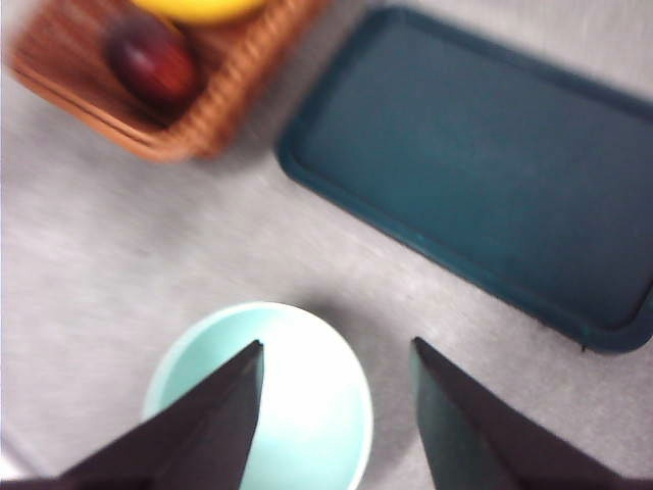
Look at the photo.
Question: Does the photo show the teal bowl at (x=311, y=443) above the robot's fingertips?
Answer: No.

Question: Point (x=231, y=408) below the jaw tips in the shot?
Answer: Yes.

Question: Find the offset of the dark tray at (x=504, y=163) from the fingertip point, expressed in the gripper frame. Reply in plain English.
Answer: Should be 11.2 cm right, 1.1 cm up and 20.1 cm forward.

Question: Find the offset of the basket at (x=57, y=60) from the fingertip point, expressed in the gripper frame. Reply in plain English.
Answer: Should be 21.8 cm left, 7.5 cm up and 28.6 cm forward.

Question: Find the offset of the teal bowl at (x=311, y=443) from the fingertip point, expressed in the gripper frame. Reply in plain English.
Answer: Should be 1.5 cm left, 14.2 cm down and 11.3 cm forward.

